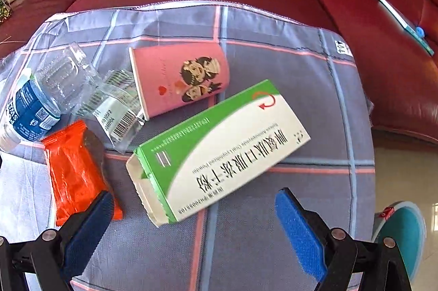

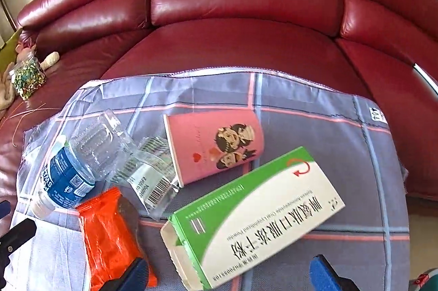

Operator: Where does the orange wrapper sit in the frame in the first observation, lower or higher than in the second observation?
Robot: higher
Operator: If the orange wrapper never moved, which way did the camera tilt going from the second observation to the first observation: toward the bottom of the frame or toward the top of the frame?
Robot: toward the bottom of the frame
